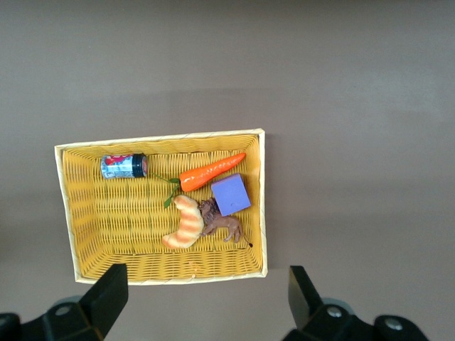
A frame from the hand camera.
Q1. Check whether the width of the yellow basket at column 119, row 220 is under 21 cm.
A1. no

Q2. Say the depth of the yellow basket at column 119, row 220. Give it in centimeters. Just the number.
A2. 59.1

